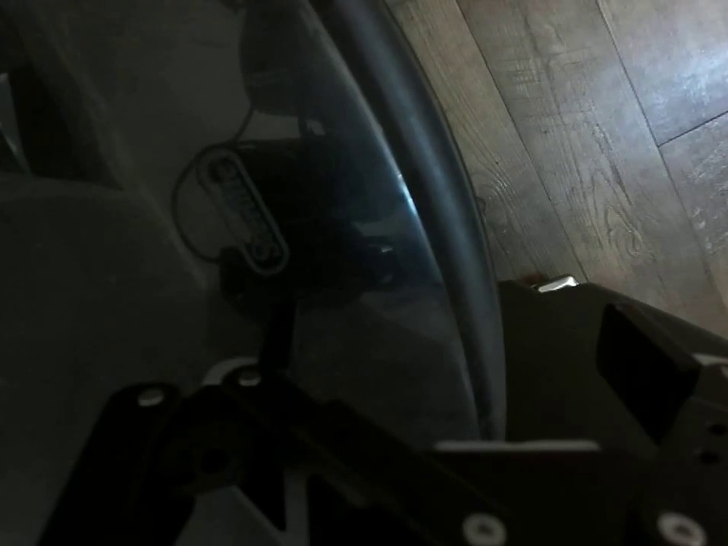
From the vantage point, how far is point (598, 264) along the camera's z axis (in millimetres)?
802

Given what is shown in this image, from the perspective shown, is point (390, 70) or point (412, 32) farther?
point (412, 32)

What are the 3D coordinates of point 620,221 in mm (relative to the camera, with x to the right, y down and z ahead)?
(357, -72, 786)

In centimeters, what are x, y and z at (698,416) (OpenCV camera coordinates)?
(5.8, 2.5, 9.8)

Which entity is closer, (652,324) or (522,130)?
(652,324)

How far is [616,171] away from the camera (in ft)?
2.53

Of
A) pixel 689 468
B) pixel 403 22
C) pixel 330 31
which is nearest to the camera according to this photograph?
pixel 689 468

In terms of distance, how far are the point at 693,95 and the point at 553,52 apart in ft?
0.63

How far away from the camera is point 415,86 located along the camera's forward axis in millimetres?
185

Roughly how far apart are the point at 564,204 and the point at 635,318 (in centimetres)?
67.6

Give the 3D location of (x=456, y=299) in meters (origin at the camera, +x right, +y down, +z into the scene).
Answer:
(0.033, 0.010, 0.200)

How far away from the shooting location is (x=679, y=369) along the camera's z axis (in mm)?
127

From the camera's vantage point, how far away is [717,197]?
0.77 meters

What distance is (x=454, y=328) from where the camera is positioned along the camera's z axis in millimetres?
203

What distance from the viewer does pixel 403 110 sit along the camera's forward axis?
0.592ft

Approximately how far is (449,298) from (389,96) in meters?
0.07

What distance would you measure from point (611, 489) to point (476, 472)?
0.070 ft

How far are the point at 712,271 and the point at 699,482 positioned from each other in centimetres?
84.3

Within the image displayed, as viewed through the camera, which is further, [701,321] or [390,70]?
[701,321]

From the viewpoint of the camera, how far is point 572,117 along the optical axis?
75.5 centimetres

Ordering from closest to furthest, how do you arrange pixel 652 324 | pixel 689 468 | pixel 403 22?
pixel 689 468, pixel 652 324, pixel 403 22

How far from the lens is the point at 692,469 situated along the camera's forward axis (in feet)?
0.27

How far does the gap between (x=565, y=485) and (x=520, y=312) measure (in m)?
0.59
